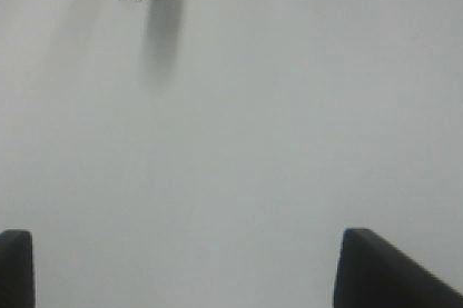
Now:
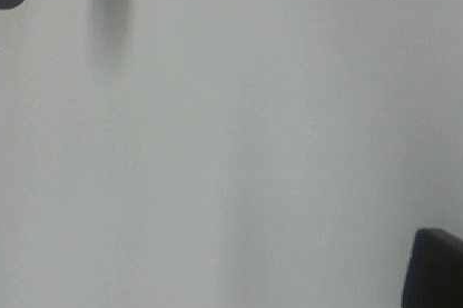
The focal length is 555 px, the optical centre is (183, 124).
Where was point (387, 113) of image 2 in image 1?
[419, 128]
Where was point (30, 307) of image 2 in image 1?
[60, 281]
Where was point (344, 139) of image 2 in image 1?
[378, 147]
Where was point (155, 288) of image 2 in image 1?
[189, 270]
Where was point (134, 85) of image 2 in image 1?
[178, 98]
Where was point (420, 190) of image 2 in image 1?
[460, 193]
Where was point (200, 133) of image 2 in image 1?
[239, 138]
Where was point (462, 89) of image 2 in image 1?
out of view
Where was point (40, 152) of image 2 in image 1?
[87, 147]
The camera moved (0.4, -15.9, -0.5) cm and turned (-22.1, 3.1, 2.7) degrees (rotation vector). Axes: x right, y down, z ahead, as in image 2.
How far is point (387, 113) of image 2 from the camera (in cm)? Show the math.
In image 1: (419, 128)
Lens distortion: small
With the camera's turn undone = (419, 128) rotated by (22.1, -3.1, -2.7) degrees = (396, -106)
Disparity in y = -106 − 113 = -219 px
Pixels from centre = -106 − 124 = -230 px
Depth = (focal length × move down − pixels from centre × move ahead) ÷ disparity = (555 × (-15.9) − (-230) × (-0.5)) ÷ (-219) = (-8824.5 − 115) ÷ (-219) = -8939.5 ÷ (-219) = 40.8 cm
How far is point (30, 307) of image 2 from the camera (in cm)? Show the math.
In image 1: (60, 281)
Lens distortion: small
With the camera's turn undone = (60, 281) rotated by (22.1, -3.1, -2.7) degrees = (35, 69)
Disparity in y = 69 − 307 = -238 px
Pixels from centre = 69 − 124 = -55 px
Depth = (focal length × move down − pixels from centre × move ahead) ÷ disparity = (555 × (-15.9) − (-55) × (-0.5)) ÷ (-238) = (-8824.5 − 27.5) ÷ (-238) = -8852 ÷ (-238) = 37.2 cm
